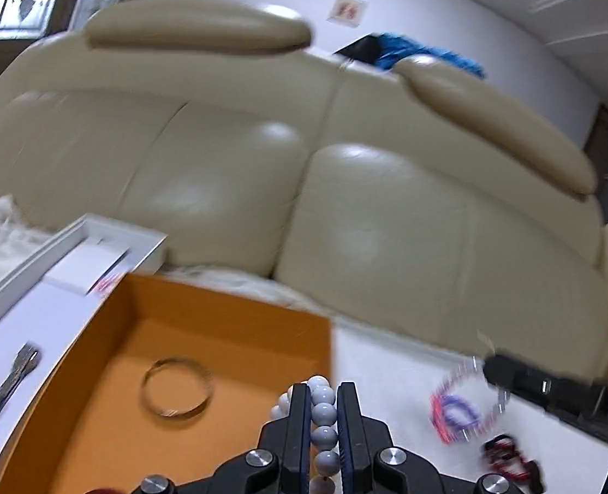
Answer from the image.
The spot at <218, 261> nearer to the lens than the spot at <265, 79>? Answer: yes
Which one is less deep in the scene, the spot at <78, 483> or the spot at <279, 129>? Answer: the spot at <78, 483>
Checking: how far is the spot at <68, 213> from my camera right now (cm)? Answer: 41.5 cm
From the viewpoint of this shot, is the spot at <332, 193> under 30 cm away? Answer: no
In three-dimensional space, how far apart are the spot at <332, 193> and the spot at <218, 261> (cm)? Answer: 18.7 cm
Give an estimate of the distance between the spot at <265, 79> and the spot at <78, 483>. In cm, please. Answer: 63.4 cm
